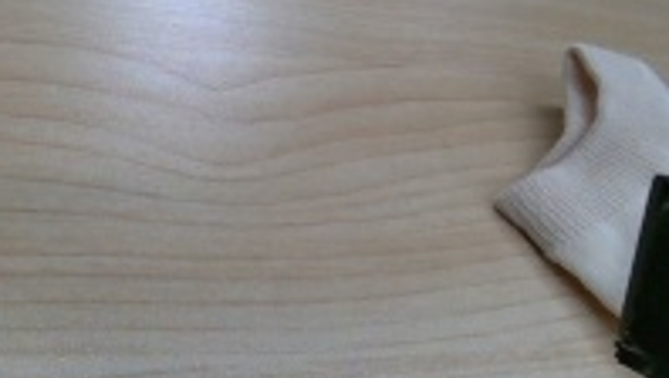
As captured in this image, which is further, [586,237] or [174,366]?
[586,237]

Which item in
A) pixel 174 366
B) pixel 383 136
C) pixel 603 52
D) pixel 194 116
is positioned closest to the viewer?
pixel 174 366

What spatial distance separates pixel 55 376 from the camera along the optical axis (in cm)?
11.1

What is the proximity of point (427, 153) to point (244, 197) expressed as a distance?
53 mm

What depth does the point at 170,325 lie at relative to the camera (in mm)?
126

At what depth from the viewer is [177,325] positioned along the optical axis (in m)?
0.13

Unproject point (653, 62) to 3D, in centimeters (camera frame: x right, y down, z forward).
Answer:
(10.1, -4.1, 26.2)

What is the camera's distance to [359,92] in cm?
19.1

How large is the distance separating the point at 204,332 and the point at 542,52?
6.15 inches

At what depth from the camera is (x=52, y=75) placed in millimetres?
153

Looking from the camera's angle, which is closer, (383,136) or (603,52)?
(383,136)

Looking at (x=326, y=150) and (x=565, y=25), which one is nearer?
(x=326, y=150)

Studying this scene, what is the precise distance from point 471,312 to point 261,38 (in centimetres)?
8.6

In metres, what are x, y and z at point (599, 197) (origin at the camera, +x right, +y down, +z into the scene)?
(0.061, 0.002, 0.190)

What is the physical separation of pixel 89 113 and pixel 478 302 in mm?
90

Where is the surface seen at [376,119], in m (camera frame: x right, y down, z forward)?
(0.009, -0.017, 0.186)

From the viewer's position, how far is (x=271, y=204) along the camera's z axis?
0.15 metres

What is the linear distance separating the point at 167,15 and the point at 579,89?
11.0cm

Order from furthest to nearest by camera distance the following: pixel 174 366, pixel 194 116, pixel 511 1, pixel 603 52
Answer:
1. pixel 511 1
2. pixel 603 52
3. pixel 194 116
4. pixel 174 366

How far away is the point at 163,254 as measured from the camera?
134mm

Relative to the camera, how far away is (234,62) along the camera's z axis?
0.18 meters

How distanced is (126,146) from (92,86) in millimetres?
19

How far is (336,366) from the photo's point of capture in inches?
5.33
